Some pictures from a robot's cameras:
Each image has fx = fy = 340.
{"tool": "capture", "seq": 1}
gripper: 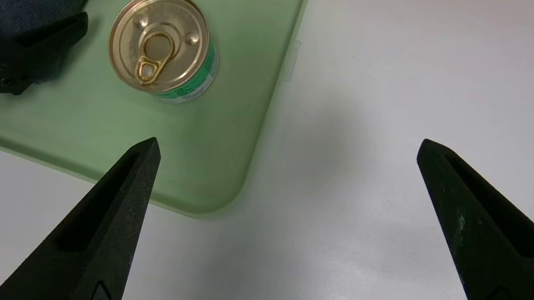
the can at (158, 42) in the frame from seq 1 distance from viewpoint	213 mm
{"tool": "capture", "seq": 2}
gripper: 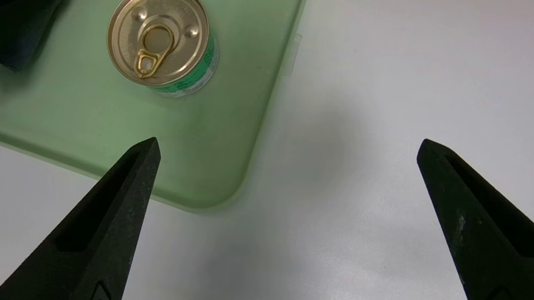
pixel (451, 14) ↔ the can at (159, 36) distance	194 mm
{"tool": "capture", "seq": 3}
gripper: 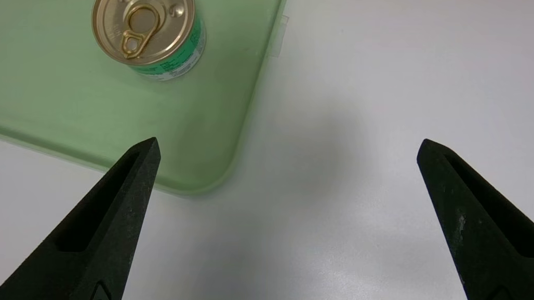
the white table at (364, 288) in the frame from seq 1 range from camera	218 mm
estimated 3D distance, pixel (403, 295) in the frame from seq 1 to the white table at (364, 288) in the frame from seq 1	25 mm
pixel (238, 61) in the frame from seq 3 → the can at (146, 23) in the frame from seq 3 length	63 mm
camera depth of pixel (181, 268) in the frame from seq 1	229 mm
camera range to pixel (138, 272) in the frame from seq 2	229 mm
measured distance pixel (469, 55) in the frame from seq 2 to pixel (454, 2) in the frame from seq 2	39 mm
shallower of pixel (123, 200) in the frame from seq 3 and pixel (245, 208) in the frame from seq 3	Pixel (123, 200) in the frame from seq 3
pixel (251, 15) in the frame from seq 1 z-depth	246 mm
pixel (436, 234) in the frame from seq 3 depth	214 mm
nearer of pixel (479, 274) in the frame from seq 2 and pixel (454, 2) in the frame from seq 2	Pixel (479, 274) in the frame from seq 2
